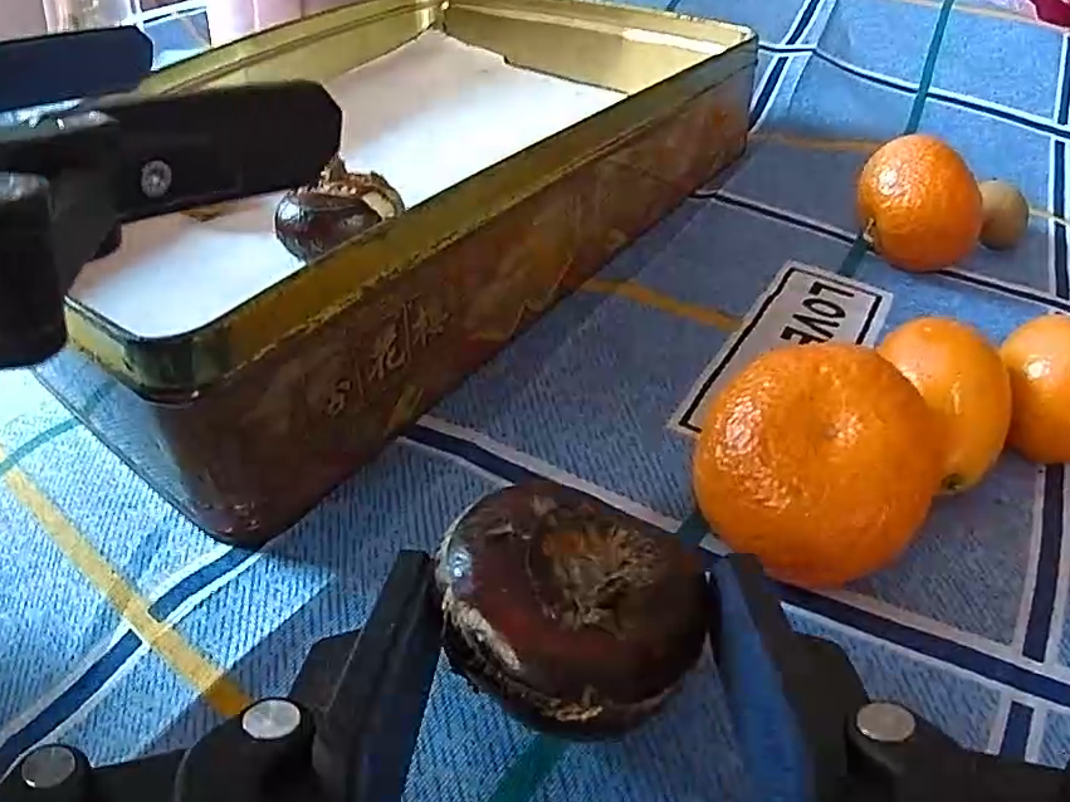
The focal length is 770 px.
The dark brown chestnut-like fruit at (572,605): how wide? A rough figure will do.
4 cm
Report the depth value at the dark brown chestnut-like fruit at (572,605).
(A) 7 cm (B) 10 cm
B
